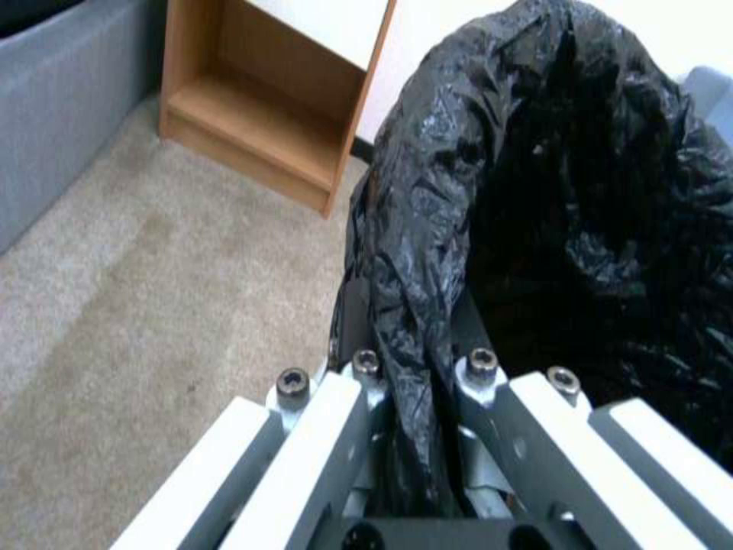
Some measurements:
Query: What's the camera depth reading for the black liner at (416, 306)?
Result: 99 mm
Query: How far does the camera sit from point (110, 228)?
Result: 602 mm
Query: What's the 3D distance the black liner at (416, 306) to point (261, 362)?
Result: 521 mm
